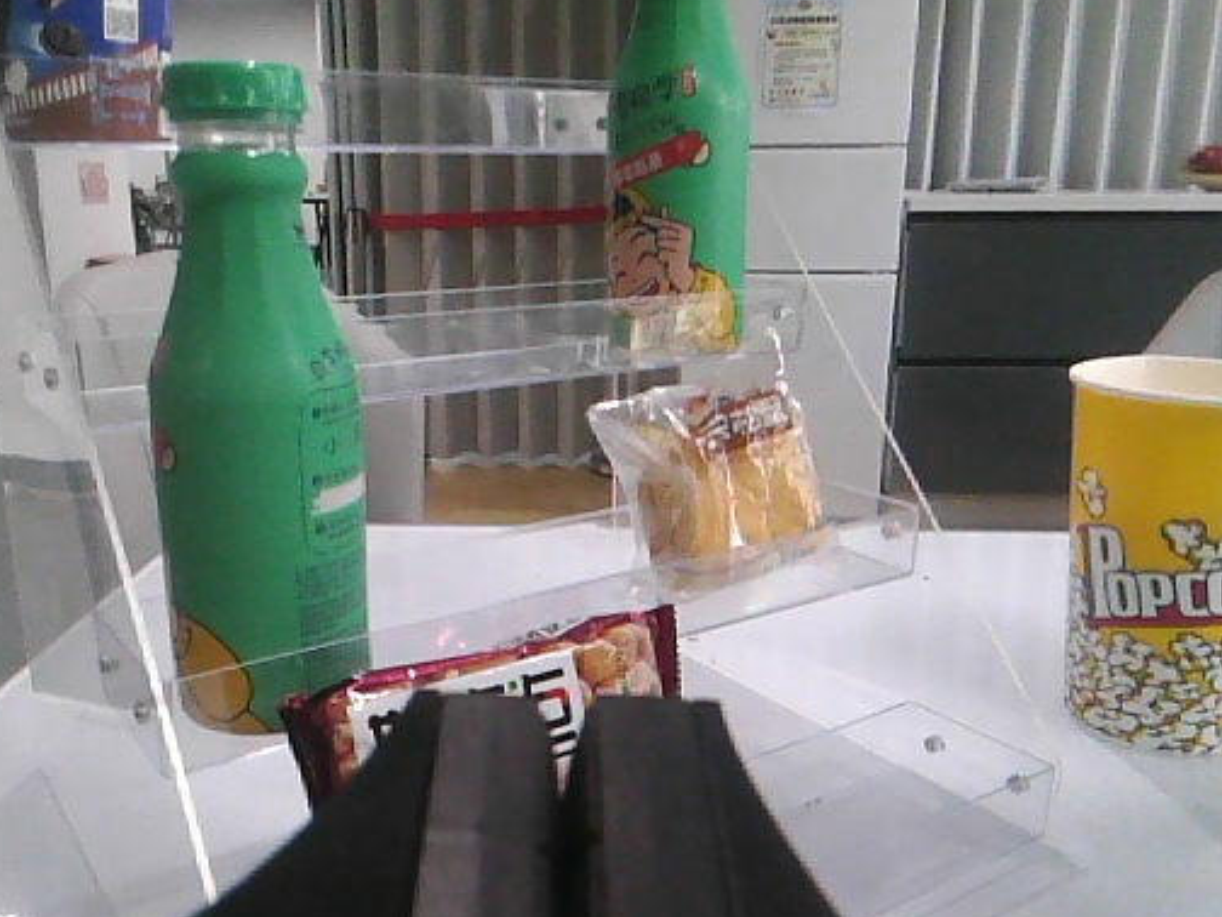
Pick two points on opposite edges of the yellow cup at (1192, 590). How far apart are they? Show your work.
Actual size: about 19.5 cm
Edges: (1182, 750), (1207, 360)
Size in pixels = sqrt((1207 - 1182)^2 + (750 - 360)^2) = 391 px
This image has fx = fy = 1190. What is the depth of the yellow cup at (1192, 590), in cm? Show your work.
Distance from the camera = focal length * actual size / size in pixels = 1190 * 19.5 / 391 = 59.3 cm
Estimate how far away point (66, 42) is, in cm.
44.9
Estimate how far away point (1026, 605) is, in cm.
78.4
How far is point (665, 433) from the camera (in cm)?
49.1
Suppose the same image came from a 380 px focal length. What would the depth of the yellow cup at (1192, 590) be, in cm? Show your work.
Distance from the camera = focal length * actual size / size in pixels = 380 * 19.5 / 391 = 19.0 cm
